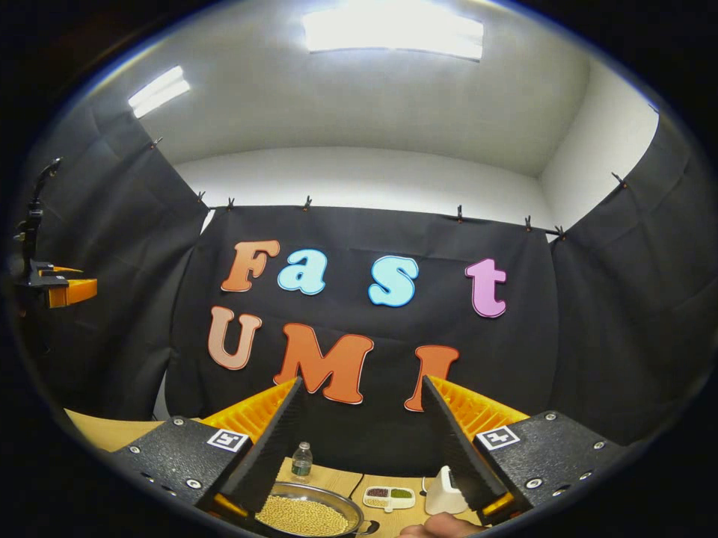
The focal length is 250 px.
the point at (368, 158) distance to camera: 207.1 cm
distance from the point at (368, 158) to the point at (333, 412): 224.9 cm
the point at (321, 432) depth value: 69.7 cm
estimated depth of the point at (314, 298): 90.6 cm
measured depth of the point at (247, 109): 162.8 cm
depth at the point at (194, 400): 77.5 cm
